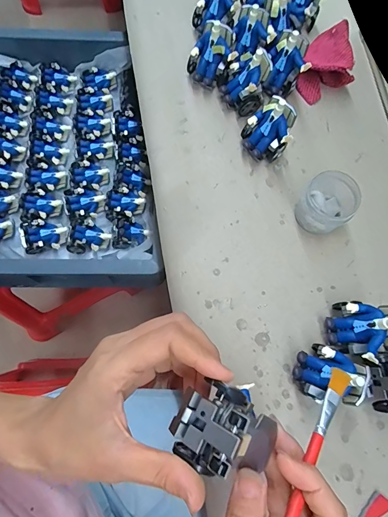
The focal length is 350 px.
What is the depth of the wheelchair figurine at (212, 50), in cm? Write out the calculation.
Opposite edges: (225, 24), (195, 82)
True span ≈ 7.4 cm
Span in pixels = √((225 − 195)² + (82 − 24)²) = 65 px
Depth = focal length × true span / span in pixels = 350 × 7.4 / 65 = 39.8 cm
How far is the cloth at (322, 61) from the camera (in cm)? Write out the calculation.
Opposite edges: (346, 19), (309, 105)
True span ≈ 11.0 cm
Span in pixels = √((346 − 309)² + (105 − 19)²) = 94 px
Depth = focal length × true span / span in pixels = 350 × 11.0 / 94 = 41.0 cm
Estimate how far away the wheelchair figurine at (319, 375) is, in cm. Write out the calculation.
Opposite edges: (296, 356), (370, 394)
True span ≈ 7.2 cm
Span in pixels = √((370 − 296)² + (394 − 356)²) = 83 px
Depth = focal length × true span / span in pixels = 350 × 7.2 / 83 = 30.4 cm
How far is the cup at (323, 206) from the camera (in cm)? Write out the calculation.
Opposite edges: (295, 204), (360, 203)
True span ≈ 6.7 cm
Span in pixels = √((360 − 295)² + (204 − 203)²) = 65 px
Depth = focal length × true span / span in pixels = 350 × 6.7 / 65 = 36.1 cm
